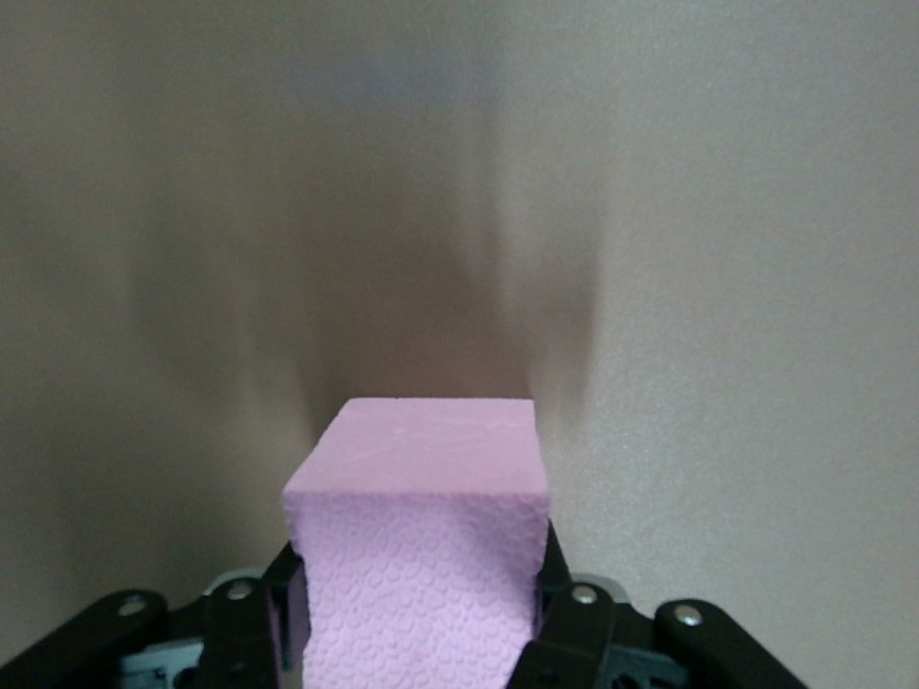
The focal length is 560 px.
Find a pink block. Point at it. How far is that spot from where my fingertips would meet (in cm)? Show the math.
Where the fingertips would meet: pixel (429, 560), depth ≈ 16.4 cm
Pink block: pixel (417, 505), depth ≈ 12.1 cm
Ahead = object depth - fingertip depth = 12.1 - 16.4 = -4.3 cm
Right of the fingertips ≈ 0.0 cm
Down from the fingertips ≈ -2.8 cm
Distance = √(ahead² + right² + down²) = √((-4.3)² + 0.0² + (-2.8)²) = 5.1 cm
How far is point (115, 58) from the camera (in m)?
0.161
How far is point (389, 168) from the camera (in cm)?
16.2
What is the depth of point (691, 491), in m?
0.179
